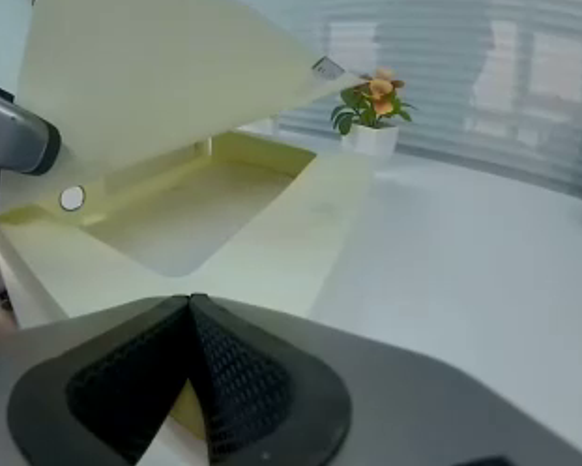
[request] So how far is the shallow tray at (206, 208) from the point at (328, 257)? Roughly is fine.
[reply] Around 0.17 m
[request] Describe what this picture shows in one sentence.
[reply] A dark gripper is in front of an open pale yellow box on a white surface, with a potted plant with orange flowers standing near window blinds behind it.
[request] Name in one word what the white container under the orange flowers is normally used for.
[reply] Planting
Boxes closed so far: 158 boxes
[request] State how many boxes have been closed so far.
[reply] 158 boxes
